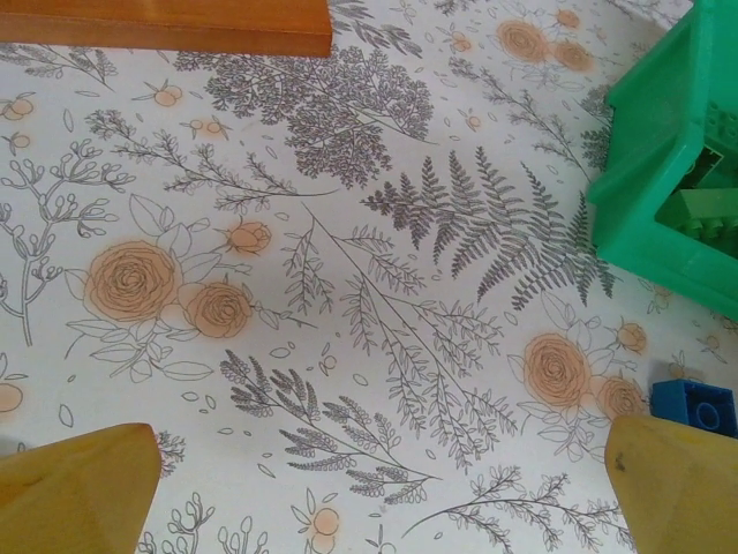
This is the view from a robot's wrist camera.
Q1. Of the spot at x=622, y=453 and the spot at x=308, y=290, which lies nearer to the camera?
A1. spot at x=622, y=453

Q2. Of the spot at x=416, y=438 and the spot at x=84, y=417, which lies nearer to the camera?
A2. spot at x=84, y=417

Q3. I'd like to know which is nearer the camera: the spot at x=54, y=395 or the spot at x=85, y=210.
A3. spot at x=54, y=395

Q4. Can you measure the spot at x=54, y=395 to the spot at x=308, y=290? I need it in centimeters. Leave out the unit.
A4. 11.5

Q5. Camera distance of the spot at x=129, y=312? I need it in centimeters. Leave out the unit.
A5. 20.0

Q6. Between the spot at x=85, y=210 and the spot at x=622, y=453, what's the distance? I need it in centimeters. Leave out the unit.
A6. 23.2

